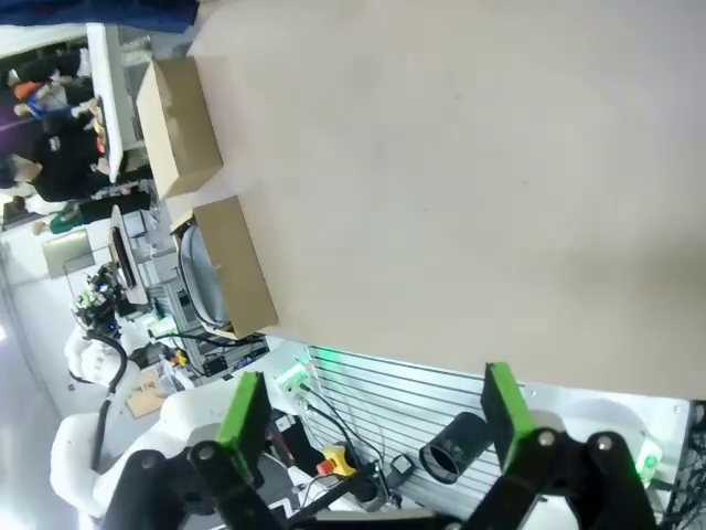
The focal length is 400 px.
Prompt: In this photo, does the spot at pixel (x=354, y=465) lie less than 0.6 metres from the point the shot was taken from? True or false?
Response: False.

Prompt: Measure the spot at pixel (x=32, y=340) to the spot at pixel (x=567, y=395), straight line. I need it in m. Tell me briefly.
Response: approx 7.075 metres

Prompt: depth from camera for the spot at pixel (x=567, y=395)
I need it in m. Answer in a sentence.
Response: It's about 0.448 metres away.

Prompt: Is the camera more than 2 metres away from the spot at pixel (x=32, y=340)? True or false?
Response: True.

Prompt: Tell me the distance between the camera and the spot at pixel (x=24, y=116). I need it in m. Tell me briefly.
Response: Approximately 3.654 metres.

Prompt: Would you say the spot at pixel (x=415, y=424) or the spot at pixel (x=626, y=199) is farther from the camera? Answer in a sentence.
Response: The spot at pixel (x=415, y=424) is further.

